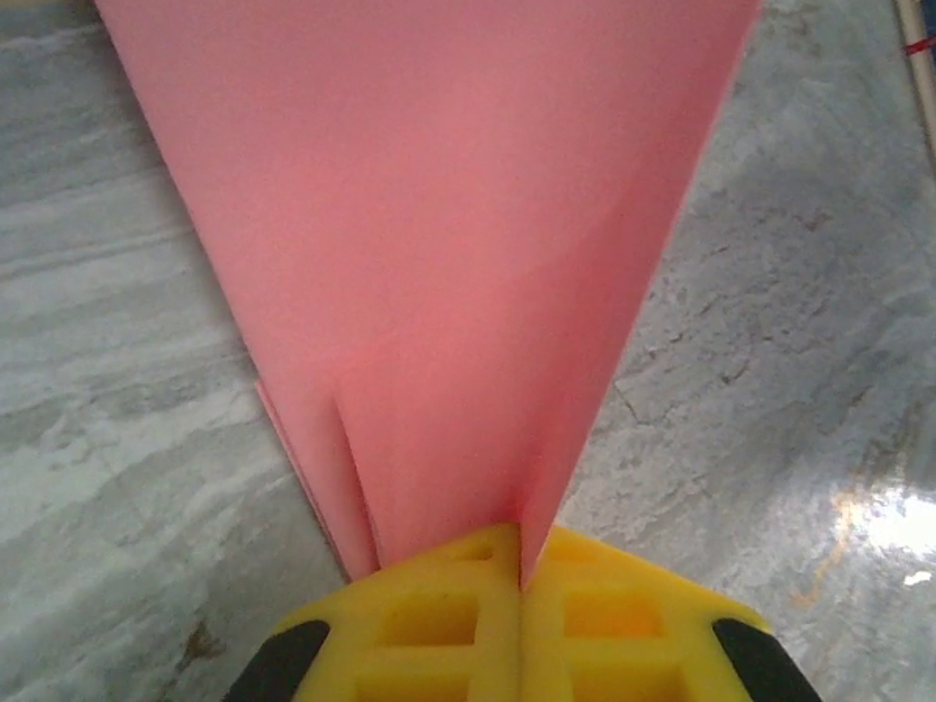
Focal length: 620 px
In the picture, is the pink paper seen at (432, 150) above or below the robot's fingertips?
above
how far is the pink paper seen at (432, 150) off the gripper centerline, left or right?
left by 0.013m
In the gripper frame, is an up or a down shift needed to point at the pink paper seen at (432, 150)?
up
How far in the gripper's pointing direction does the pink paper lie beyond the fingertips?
about 0.022m
